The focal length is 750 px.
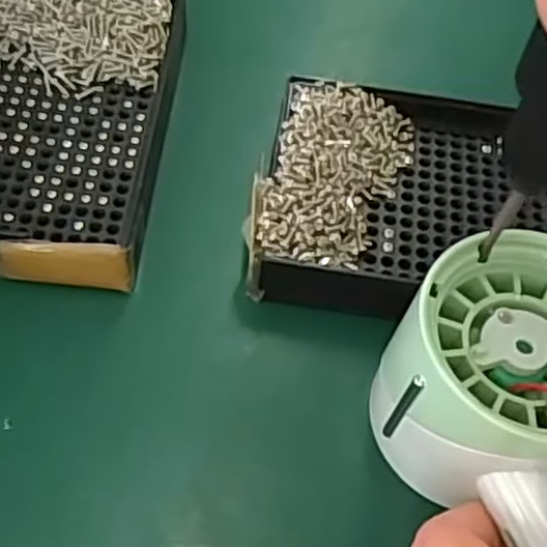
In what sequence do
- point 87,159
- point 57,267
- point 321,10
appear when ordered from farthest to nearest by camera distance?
point 321,10
point 87,159
point 57,267

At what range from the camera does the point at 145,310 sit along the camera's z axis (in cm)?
26.2

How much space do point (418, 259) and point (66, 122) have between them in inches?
5.55

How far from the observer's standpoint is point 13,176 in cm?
26.7

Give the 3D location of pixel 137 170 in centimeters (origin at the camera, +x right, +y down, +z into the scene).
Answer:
(-5.0, -3.8, 27.5)

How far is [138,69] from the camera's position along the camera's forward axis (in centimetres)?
29.9

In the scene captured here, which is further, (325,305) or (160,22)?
(160,22)

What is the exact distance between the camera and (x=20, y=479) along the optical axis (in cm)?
23.3

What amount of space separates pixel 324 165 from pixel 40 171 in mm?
103

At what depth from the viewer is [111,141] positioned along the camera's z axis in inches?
11.05

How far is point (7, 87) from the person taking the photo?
0.952ft

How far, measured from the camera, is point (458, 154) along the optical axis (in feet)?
0.965

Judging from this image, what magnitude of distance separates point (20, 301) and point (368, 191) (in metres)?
0.131

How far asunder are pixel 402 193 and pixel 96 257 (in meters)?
0.114

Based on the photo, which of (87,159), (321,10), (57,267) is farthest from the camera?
(321,10)

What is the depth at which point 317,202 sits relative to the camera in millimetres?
260

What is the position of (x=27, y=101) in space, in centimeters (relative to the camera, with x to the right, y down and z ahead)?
(-9.5, -6.7, 28.7)

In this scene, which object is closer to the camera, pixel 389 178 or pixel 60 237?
pixel 60 237

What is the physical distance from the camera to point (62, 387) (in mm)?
250

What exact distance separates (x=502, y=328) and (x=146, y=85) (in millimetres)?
169

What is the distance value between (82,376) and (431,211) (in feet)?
0.454

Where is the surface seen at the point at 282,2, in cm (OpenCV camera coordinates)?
(0.4, -12.9, 36.0)

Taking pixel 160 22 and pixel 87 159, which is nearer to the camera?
pixel 87 159
